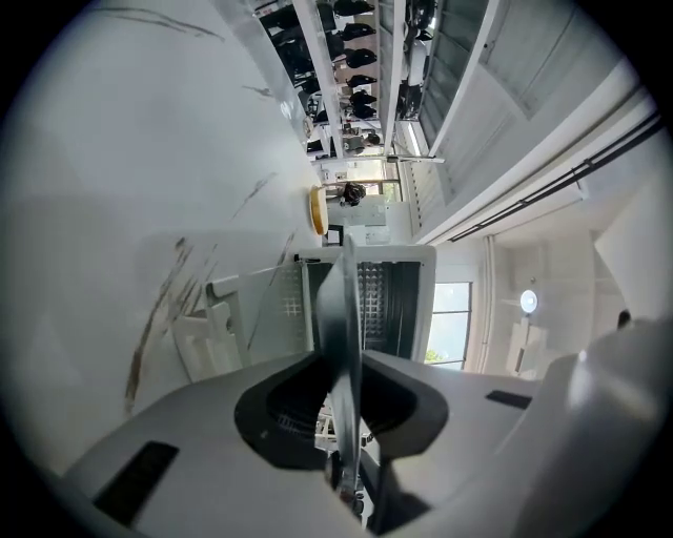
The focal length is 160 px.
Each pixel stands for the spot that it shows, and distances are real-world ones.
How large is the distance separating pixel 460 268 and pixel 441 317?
1.533 metres

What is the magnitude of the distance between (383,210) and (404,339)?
4.300m

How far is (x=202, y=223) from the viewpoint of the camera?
118 millimetres

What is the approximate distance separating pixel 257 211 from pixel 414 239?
14.610 ft

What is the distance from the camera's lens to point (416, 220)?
13.519 ft

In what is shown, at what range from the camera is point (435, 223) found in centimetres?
273.6

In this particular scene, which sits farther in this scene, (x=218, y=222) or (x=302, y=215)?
(x=302, y=215)

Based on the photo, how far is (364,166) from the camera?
4141mm

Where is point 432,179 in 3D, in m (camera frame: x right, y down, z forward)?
(2.233, -2.141, 2.962)

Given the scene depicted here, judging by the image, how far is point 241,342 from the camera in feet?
0.337

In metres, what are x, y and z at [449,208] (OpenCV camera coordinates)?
(1.908, -1.074, 2.191)

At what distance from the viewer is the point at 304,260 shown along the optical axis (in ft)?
0.988

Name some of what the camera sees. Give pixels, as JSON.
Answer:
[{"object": "tray", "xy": [340, 314]}]

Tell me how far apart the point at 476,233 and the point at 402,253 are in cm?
481.0

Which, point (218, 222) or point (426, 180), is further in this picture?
point (426, 180)

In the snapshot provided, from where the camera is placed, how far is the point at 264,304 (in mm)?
220

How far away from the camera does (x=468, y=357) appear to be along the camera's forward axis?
145.59 inches

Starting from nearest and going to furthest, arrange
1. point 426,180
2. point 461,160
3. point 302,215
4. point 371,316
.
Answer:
point 302,215 < point 371,316 < point 461,160 < point 426,180
